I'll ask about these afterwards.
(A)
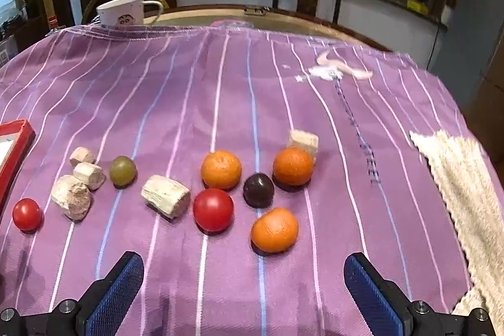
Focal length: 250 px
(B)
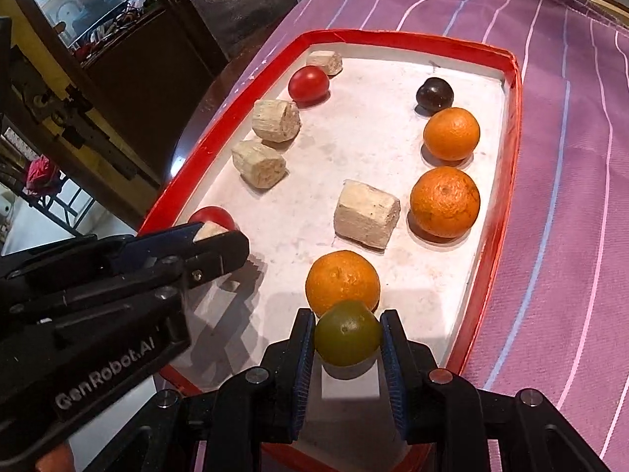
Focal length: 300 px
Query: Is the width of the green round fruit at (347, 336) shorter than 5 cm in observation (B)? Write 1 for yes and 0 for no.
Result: 1
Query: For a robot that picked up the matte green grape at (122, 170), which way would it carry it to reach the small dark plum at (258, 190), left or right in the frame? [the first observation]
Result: right
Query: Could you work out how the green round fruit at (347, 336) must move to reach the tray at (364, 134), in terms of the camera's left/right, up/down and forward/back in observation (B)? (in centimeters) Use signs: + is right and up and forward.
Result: +1.2, +10.7, +9.6
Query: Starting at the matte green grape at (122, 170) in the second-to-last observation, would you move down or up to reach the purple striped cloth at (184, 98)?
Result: up
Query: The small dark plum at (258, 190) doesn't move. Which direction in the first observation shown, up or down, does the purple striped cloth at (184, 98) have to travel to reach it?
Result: down
